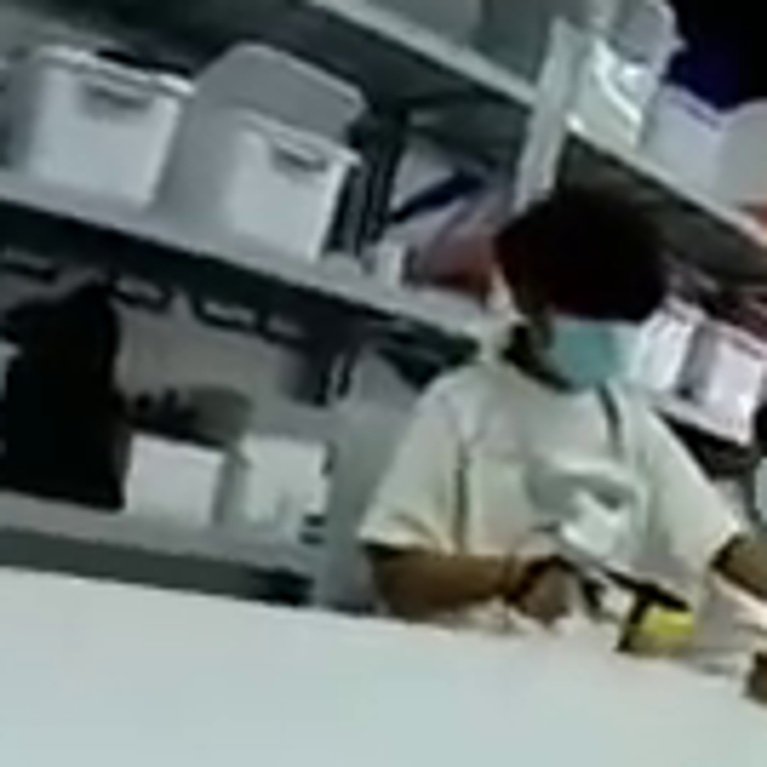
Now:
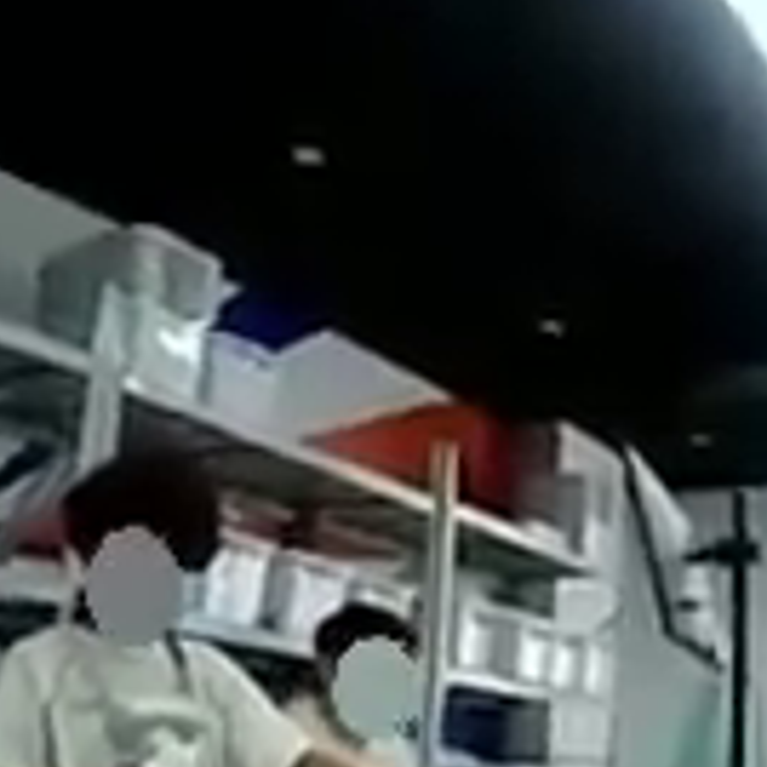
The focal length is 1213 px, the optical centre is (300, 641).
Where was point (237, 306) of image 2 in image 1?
[687, 59]
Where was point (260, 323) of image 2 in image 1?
[710, 80]
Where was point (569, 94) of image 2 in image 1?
out of view
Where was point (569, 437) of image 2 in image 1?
out of view
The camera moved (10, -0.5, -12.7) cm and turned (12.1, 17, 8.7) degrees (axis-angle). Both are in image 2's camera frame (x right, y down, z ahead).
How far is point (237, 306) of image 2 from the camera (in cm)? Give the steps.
Same point in image 1: (687, 59)
Lens distortion: too large to triangulate
Depth by eye ~ 412.0 cm
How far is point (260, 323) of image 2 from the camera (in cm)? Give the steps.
Same point in image 1: (710, 80)
Lens distortion: too large to triangulate
Depth by eye ~ 421.8 cm
